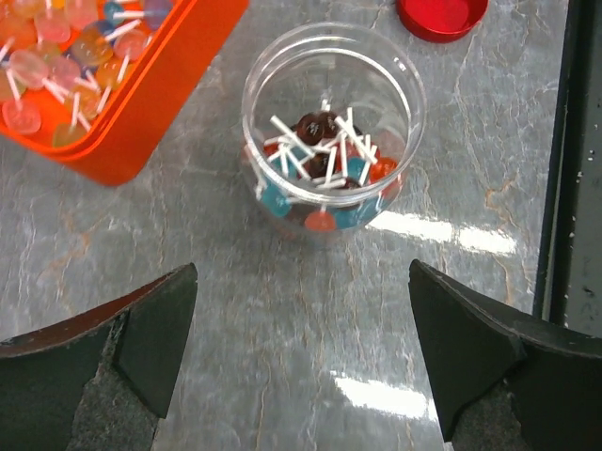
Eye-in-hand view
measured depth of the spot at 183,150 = 25.0 cm
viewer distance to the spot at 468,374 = 9.5 cm
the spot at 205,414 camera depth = 22.4 cm
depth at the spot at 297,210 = 17.2 cm
